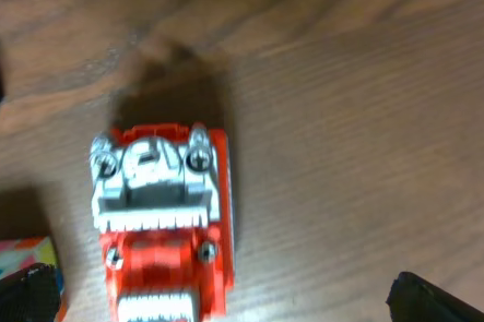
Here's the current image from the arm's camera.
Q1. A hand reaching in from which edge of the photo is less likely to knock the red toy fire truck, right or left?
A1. right

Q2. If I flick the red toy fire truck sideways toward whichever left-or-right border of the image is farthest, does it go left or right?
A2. right

